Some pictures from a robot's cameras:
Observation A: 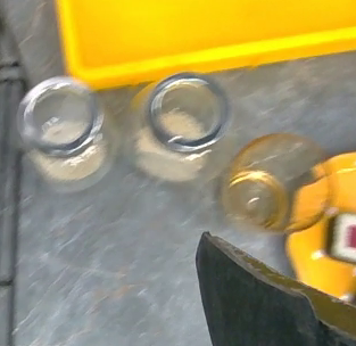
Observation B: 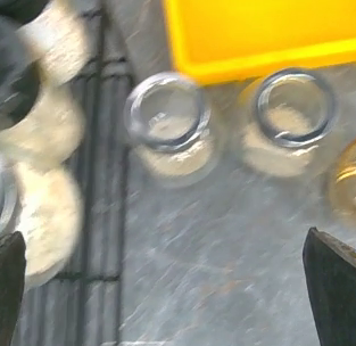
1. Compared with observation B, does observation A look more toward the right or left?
right
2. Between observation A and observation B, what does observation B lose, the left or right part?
right
